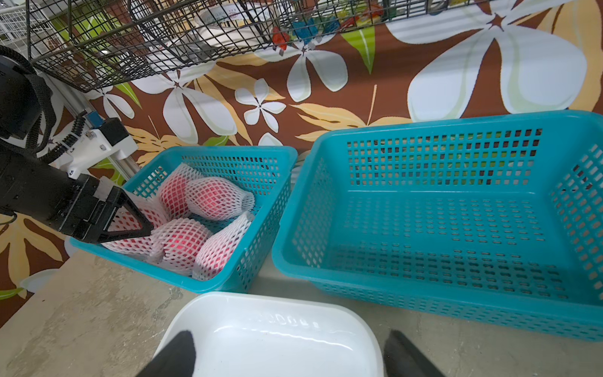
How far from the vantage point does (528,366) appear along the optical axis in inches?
9.86

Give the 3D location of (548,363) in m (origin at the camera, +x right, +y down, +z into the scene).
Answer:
(0.236, 0.157, 0.249)

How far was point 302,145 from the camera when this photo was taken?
50.1 centimetres

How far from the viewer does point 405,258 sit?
0.357 metres

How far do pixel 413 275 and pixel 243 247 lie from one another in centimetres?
22.3

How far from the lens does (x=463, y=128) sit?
37.1 cm

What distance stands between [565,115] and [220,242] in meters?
0.458

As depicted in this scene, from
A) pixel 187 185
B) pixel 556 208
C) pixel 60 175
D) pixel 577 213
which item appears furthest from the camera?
pixel 187 185

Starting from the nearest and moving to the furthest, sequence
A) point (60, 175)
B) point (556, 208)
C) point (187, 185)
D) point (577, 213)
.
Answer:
point (60, 175) → point (577, 213) → point (556, 208) → point (187, 185)

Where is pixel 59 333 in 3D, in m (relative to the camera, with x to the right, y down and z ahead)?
(-0.417, 0.233, 0.404)

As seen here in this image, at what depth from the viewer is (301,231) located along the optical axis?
33.2 centimetres

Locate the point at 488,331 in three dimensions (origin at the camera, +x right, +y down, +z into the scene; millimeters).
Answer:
(200, 144, 278)

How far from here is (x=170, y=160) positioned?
1.847 feet

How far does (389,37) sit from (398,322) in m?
0.335

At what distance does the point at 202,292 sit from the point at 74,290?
0.400 metres

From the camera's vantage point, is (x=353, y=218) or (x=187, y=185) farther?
(x=187, y=185)

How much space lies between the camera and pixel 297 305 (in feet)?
0.905

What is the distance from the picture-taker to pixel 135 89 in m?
0.542

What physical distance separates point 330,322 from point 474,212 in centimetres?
26.5

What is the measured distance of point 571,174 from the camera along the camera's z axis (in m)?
0.332

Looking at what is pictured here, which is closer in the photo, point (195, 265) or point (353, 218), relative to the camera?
point (195, 265)

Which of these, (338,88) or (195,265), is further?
(338,88)

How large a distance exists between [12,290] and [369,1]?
0.811 meters
